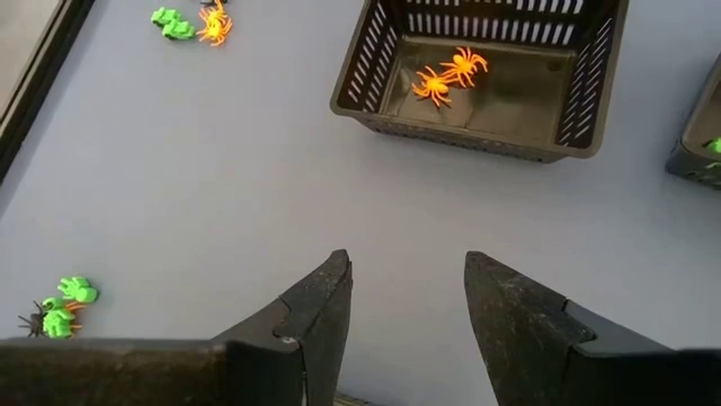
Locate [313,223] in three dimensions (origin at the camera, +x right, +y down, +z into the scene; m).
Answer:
(-0.037, 0.013, 0.272)

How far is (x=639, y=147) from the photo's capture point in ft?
0.758

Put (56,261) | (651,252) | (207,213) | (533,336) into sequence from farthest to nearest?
(56,261) > (207,213) > (651,252) > (533,336)

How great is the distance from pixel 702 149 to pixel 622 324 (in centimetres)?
10.3

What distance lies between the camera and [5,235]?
348mm

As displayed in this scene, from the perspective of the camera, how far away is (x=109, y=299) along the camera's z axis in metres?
0.299

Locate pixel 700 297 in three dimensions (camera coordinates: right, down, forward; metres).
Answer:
(0.189, 0.051, 0.204)

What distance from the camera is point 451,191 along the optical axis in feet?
0.832

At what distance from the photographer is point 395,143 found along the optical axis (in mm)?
273

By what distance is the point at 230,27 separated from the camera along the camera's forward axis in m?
0.343

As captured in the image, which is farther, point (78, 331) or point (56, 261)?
point (56, 261)

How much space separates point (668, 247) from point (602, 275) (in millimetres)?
41

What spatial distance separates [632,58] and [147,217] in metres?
0.391

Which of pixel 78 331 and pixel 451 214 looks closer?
pixel 451 214

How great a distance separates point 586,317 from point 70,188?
42.4 centimetres

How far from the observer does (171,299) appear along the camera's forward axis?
0.935 ft

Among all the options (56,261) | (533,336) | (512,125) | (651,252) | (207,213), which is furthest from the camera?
(56,261)

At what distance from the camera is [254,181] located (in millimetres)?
294

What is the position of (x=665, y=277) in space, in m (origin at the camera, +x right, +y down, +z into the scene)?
(0.175, 0.041, 0.210)

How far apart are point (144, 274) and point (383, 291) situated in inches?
7.85

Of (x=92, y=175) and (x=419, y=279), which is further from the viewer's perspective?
(x=92, y=175)

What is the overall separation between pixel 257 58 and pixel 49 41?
0.256m

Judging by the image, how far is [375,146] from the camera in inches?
10.88
